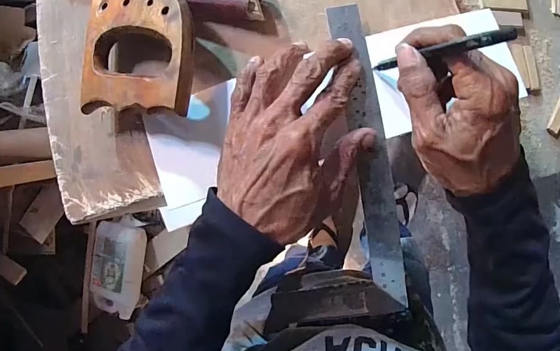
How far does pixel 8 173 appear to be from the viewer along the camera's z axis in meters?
1.002

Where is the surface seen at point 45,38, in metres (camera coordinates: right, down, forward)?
(-0.246, -0.143, 0.337)

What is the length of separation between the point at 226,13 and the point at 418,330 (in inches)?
15.30

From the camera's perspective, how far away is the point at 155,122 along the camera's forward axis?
306mm

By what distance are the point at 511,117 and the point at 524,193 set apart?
58mm

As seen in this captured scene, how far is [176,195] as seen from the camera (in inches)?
12.06

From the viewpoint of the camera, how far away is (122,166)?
12.86 inches

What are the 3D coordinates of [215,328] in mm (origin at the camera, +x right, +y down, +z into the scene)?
(-49, 112, 270)

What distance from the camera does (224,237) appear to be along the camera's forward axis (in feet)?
0.814

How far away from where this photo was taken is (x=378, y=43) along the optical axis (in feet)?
0.952

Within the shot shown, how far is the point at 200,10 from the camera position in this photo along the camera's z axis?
1.048ft

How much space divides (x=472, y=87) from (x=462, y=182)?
0.060 meters

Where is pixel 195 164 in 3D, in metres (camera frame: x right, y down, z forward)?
(-0.067, -0.009, 0.304)

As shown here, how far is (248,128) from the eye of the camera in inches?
10.38

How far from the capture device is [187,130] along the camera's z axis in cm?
30.3
